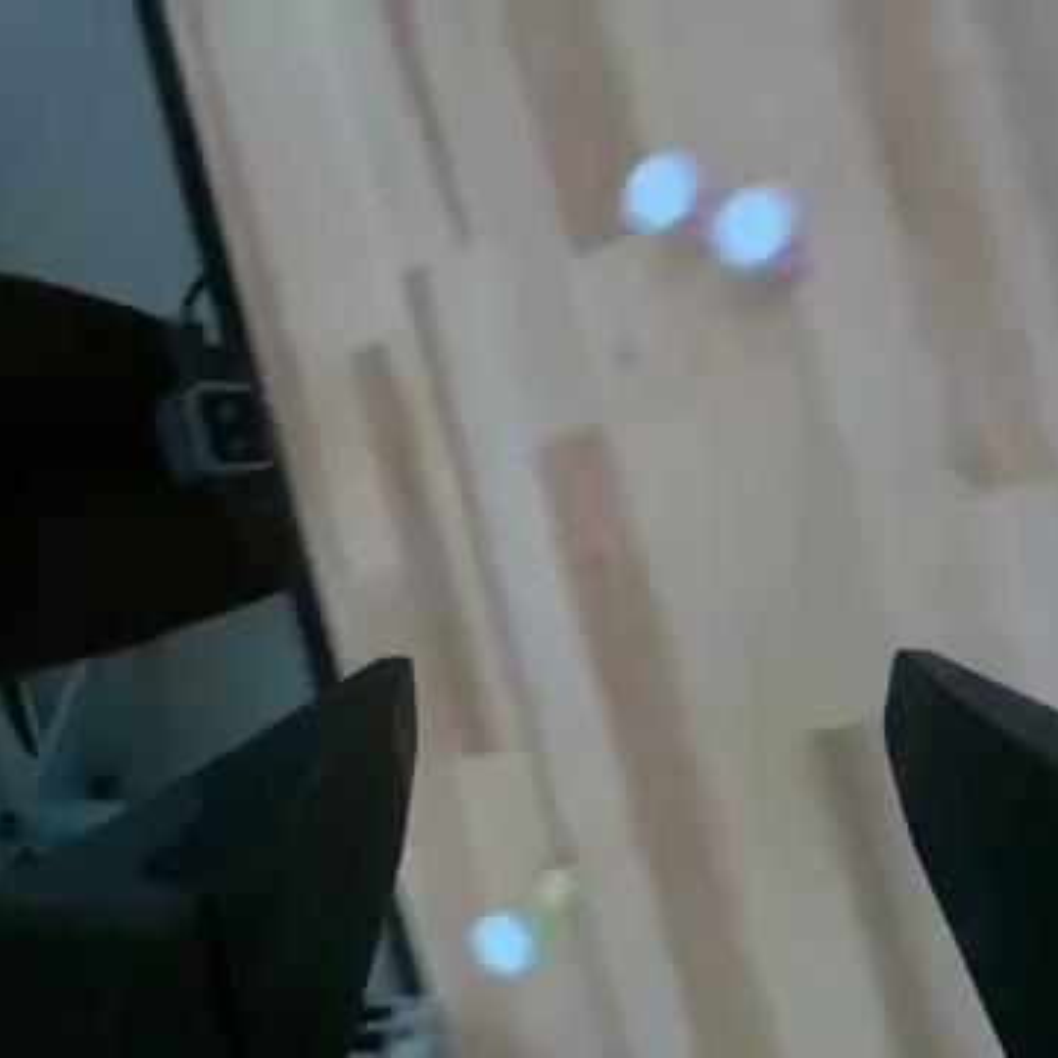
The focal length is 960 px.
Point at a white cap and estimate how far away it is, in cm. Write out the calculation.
Location: (662, 180)
Edges: (659, 154), (659, 230)
Apparent size = 230 - 154 = 76 px
Real size ≈ 2.8 cm
Distance from the camera = focal length * real size / apparent size = 960 * 2.8 / 76 = 35.4 cm
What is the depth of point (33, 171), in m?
1.75
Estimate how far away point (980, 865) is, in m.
0.09
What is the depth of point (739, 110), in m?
0.39
